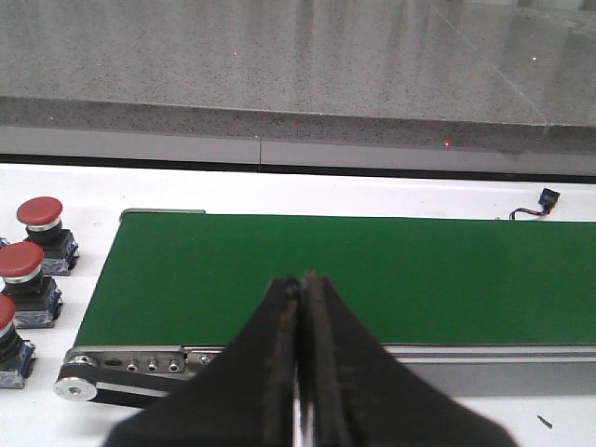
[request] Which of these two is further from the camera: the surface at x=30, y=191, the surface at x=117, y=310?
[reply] the surface at x=30, y=191
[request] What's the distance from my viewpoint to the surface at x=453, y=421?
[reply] 6.0 cm
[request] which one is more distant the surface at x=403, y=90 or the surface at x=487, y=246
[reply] the surface at x=403, y=90
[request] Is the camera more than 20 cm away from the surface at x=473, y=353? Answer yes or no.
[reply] yes
